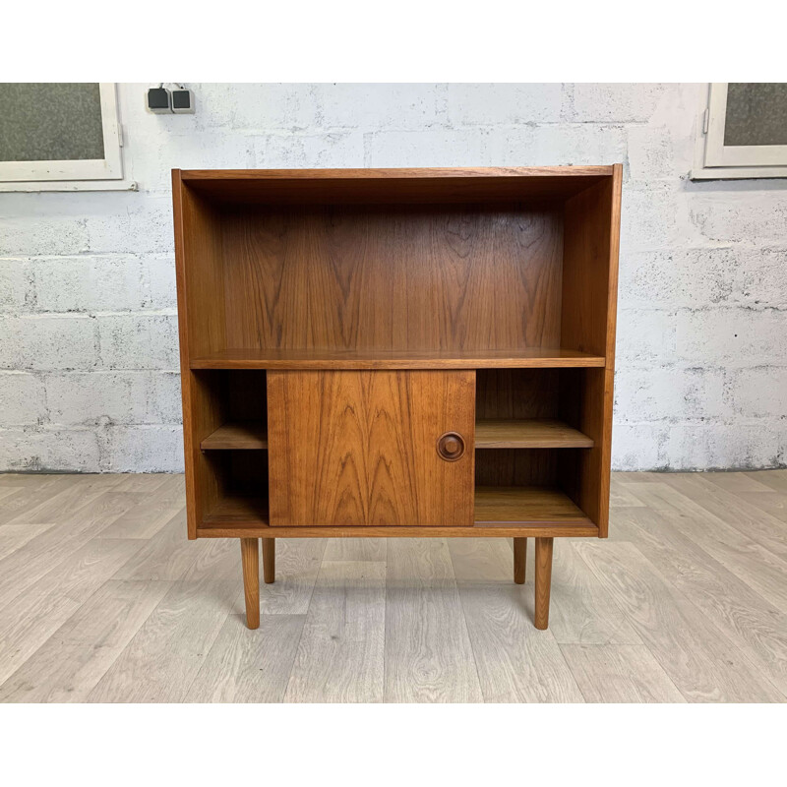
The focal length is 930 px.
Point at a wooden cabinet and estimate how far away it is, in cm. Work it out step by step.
Position in the image: (397, 354)
Edges: (181, 358), (610, 354)
Apparent span = √((610 - 181)² + (358 - 354)²) = 429 px
Real span ≈ 96.4 cm
Distance = focal length × real span / apparent span = 930 × 96.4 / 429 = 209.0 cm
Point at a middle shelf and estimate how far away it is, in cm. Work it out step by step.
Position in the image: (483, 436)
Edges: (200, 445), (586, 436)
Apparent span = √((586 - 200)² + (445 - 436)²) = 386 px
Real span ≈ 85.0 cm
Distance = focal length × real span / apparent span = 930 × 85.0 / 386 = 204.8 cm
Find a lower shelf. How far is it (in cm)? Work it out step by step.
Position in the image: (489, 519)
Edges: (197, 528), (586, 516)
Apparent span = √((586 - 197)² + (528 - 516)²) = 389 px
Real span ≈ 85.0 cm
Distance = focal length × real span / apparent span = 930 × 85.0 / 389 = 203.2 cm
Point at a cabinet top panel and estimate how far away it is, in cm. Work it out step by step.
Position in the image: (391, 183)
Edges: (175, 183), (612, 174)
Apparent span = √((612 - 175)² + (183 - 174)²) = 437 px
Real span ≈ 91.2 cm
Distance = focal length × real span / apparent span = 930 × 91.2 / 437 = 194.1 cm
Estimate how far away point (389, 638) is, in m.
2.08
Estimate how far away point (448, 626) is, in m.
2.14
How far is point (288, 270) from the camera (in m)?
2.20
